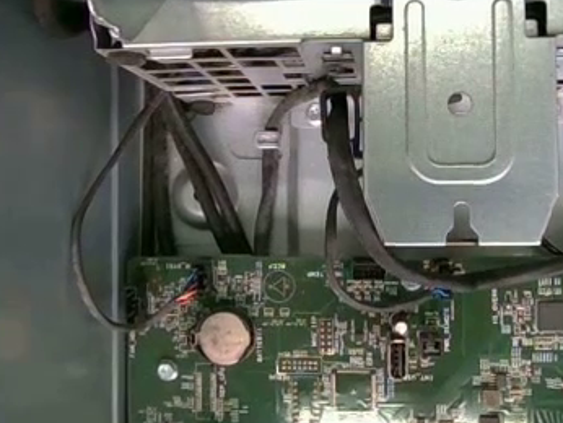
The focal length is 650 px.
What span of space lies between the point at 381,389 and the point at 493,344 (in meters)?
0.045

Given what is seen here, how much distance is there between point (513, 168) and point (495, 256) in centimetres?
9.3

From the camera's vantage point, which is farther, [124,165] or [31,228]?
[124,165]

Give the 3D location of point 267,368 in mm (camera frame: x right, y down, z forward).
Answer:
(-5, 60, 250)

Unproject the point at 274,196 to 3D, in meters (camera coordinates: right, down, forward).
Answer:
(-0.003, -0.006, 0.265)

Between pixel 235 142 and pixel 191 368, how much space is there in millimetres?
92

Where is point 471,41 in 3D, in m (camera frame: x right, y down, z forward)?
(0.048, -0.043, 0.159)

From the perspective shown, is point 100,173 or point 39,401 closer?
point 39,401

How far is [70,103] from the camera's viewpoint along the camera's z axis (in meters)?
0.214

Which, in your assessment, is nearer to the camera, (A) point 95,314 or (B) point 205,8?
(B) point 205,8

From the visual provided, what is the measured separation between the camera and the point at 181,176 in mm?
269

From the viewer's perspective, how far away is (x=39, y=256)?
0.642 feet

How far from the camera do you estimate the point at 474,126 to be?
0.522 feet

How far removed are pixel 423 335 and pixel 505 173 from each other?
99 millimetres

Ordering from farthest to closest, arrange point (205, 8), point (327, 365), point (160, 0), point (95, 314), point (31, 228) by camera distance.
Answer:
point (327, 365), point (95, 314), point (31, 228), point (205, 8), point (160, 0)

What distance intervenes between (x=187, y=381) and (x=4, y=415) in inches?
3.38

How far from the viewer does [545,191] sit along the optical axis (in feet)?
0.512

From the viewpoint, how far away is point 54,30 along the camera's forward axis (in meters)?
0.193

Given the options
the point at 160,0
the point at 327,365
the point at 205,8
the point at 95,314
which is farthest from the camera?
the point at 327,365

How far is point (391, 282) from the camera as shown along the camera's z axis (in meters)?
0.243

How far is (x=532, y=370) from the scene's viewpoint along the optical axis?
0.775 ft

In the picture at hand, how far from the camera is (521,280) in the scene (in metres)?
0.229

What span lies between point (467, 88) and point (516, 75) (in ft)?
0.041
